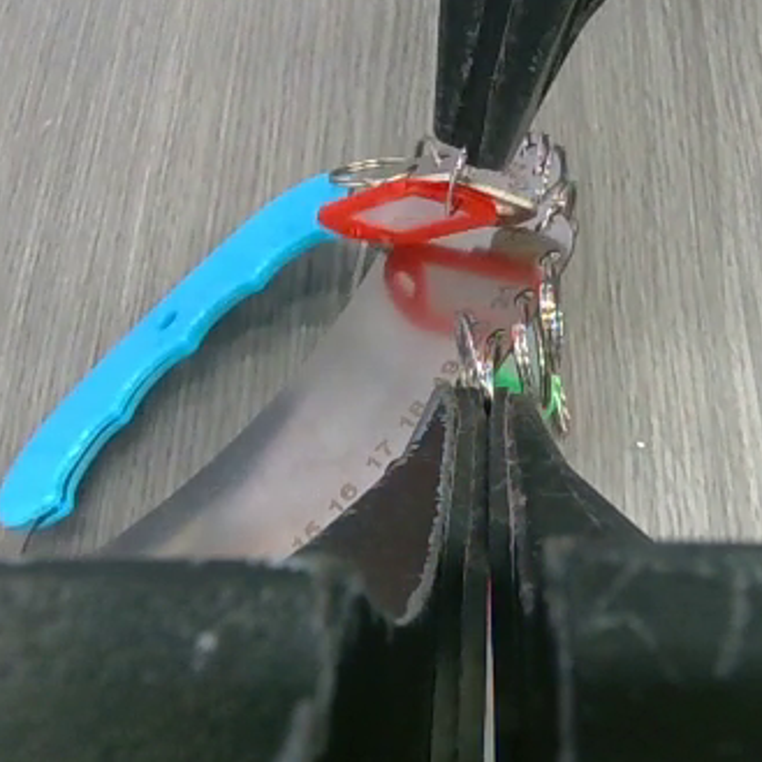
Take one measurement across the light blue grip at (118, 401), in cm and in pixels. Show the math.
Physical size ≈ 11.4 cm
Endpoints: (2, 523), (328, 182)
Size in pixels = √((328 − 2)² + (523 − 182)²) = 472 px
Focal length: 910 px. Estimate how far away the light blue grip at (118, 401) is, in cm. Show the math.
Depth = focal length × physical size / size in pixels = 910 × 11.4 / 472 = 22.0 cm
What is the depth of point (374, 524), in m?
0.089
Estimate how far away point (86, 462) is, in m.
0.222
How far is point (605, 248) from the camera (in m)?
0.258
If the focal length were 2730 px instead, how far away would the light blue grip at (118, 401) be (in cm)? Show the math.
Depth = focal length × physical size / size in pixels = 2730 × 11.4 / 472 = 65.9 cm
